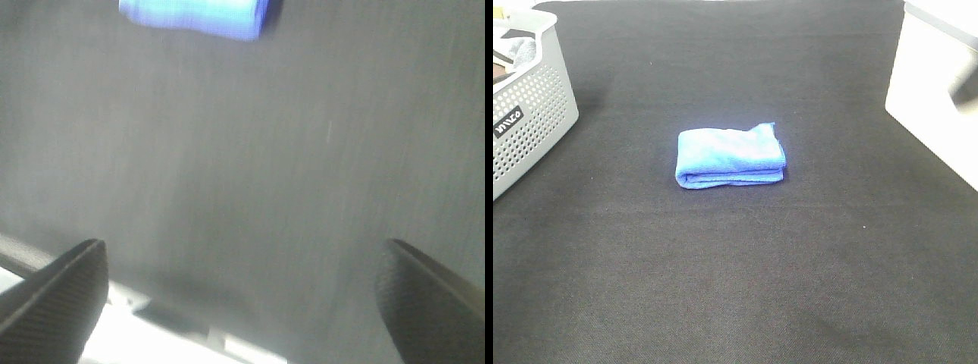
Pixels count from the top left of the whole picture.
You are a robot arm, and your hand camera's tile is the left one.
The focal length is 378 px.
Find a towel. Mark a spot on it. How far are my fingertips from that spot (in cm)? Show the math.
Where the fingertips would meet: at (242, 267), depth ≈ 12.0 cm
Towel: at (193, 15), depth ≈ 44.0 cm
Ahead = object depth - fingertip depth = 44.0 - 12.0 = 32.0 cm
Right of the fingertips ≈ -5.7 cm
Down from the fingertips ≈ -20.8 cm
Distance = √(ahead² + right² + down²) = √(32.0² + (-5.7)² + (-20.8)²) = 38.6 cm
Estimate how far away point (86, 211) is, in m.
0.458
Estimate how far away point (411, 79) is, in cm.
39.1
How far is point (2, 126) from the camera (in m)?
0.505
